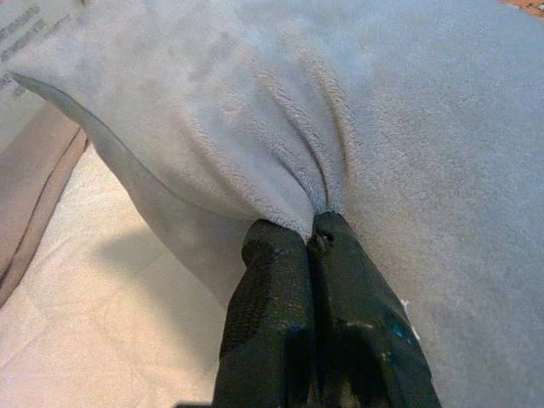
<question>What's the z-distance of the spot at x=412, y=286 from the camera (cm)?</question>
<answer>around 8.9 centimetres</answer>
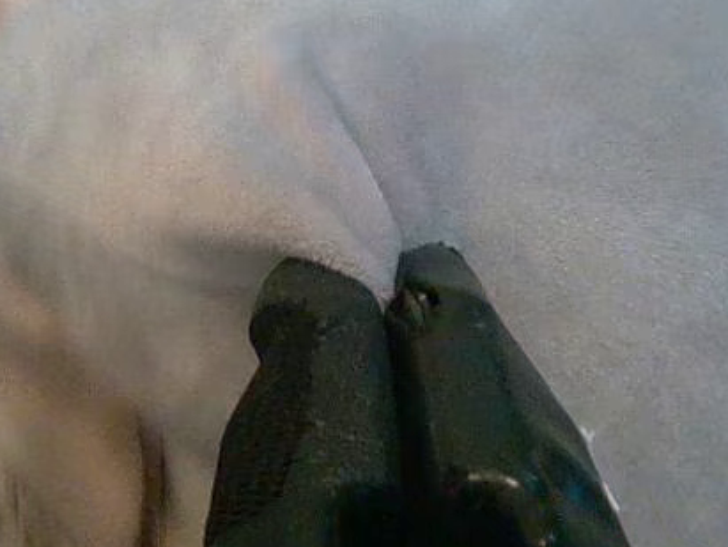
<question>What's the z-distance of the spot at x=333, y=441 from the camera (cm)?</question>
<answer>around 6.2 centimetres</answer>
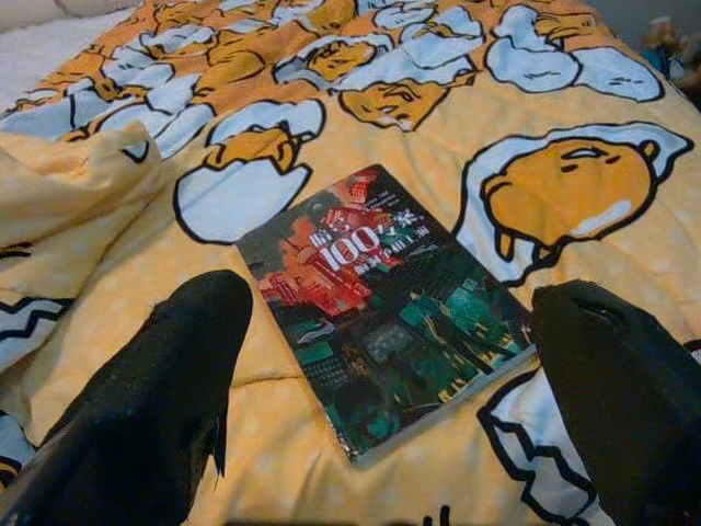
<question>What's the z-distance of the spot at x=617, y=69 from the camera (cm)?</question>
<answer>around 47.4 centimetres</answer>
